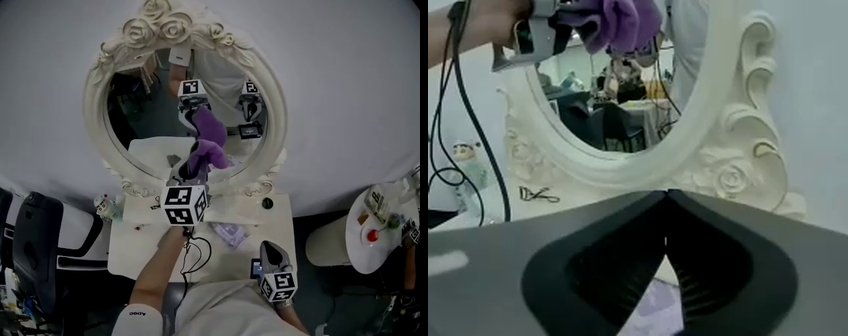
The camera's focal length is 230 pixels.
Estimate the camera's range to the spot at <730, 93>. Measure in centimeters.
28.4 centimetres
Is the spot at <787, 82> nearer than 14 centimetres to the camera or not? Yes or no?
No
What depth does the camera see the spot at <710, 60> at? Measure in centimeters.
27.3 centimetres
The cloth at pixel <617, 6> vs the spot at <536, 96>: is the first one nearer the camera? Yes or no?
Yes
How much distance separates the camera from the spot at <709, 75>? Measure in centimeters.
28.4 centimetres
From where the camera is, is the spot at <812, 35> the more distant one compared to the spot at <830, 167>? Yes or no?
No
